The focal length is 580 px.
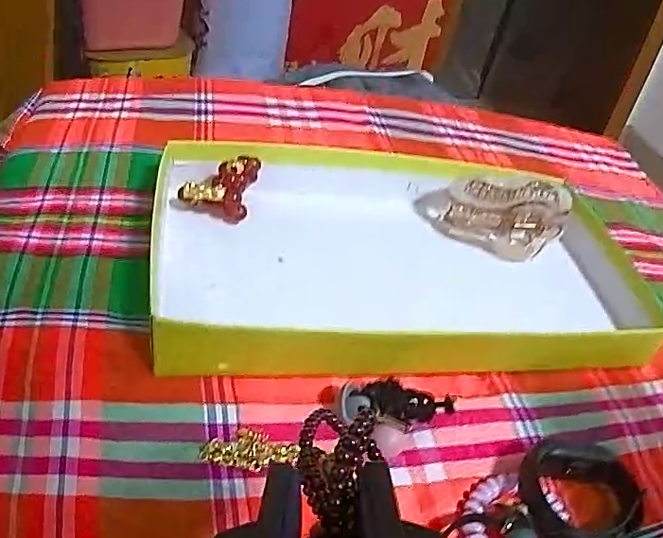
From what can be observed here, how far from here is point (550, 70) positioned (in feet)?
6.663

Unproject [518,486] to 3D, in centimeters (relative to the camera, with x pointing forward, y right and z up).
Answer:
(21.7, 7.7, -8.8)

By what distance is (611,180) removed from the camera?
502mm

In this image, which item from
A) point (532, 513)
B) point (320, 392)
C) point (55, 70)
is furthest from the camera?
point (55, 70)

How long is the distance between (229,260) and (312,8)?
981 mm

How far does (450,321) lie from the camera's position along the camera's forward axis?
0.302 m

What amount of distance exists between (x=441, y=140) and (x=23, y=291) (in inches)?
13.54

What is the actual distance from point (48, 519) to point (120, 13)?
2.966 ft

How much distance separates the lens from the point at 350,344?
0.795 ft

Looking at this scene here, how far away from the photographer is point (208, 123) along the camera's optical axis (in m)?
0.417

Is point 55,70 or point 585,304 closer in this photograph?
point 585,304

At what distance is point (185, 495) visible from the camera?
0.198 m

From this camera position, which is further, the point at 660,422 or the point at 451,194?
the point at 451,194

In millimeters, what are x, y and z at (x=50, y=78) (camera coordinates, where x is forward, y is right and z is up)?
(688, -374, 264)

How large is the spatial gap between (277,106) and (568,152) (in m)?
0.282

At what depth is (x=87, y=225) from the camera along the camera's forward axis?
30.2 centimetres

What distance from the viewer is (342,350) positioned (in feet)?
0.800

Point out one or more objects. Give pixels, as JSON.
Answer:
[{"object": "black band", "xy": [585, 490]}, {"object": "dark bead bracelet", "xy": [328, 470]}, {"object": "gold chain", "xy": [249, 451]}, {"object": "pale bead", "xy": [391, 439]}]
